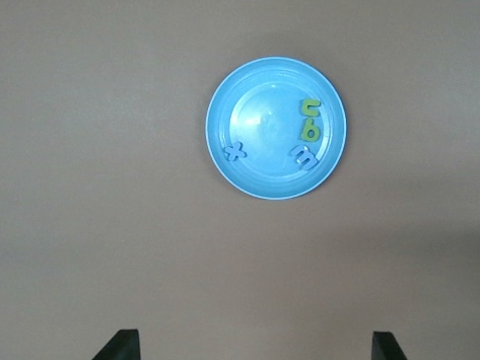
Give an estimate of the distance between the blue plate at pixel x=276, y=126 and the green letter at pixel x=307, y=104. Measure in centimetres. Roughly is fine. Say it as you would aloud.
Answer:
five centimetres
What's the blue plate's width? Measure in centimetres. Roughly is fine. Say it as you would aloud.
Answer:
twenty centimetres
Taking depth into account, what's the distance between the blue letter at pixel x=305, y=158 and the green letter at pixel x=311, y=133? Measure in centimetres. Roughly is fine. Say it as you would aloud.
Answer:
four centimetres
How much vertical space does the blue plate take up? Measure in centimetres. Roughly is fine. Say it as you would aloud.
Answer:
two centimetres
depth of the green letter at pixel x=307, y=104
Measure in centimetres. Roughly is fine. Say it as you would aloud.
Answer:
fifty-six centimetres
